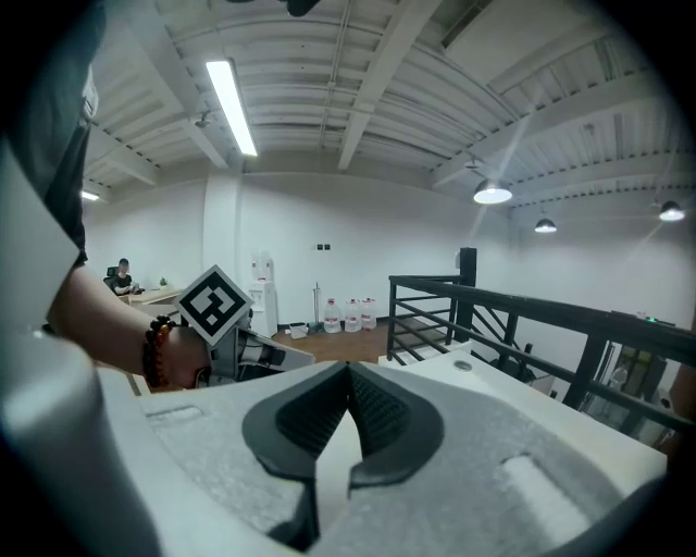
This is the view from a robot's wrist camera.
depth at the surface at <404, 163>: 2.79 m
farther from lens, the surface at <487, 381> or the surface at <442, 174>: the surface at <442, 174>
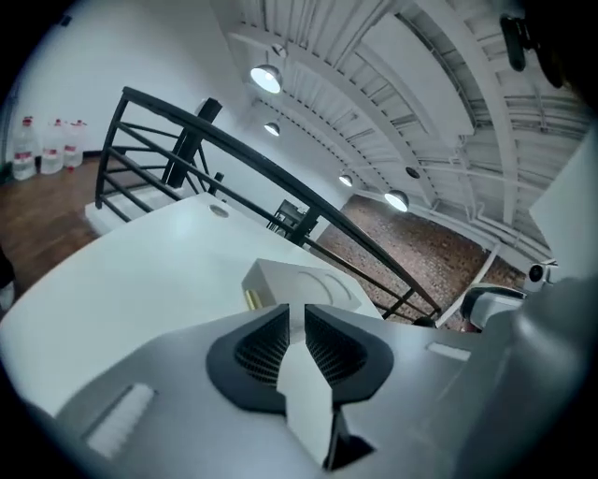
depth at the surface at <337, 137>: 3.79 m
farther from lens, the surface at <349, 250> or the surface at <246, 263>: the surface at <349, 250>
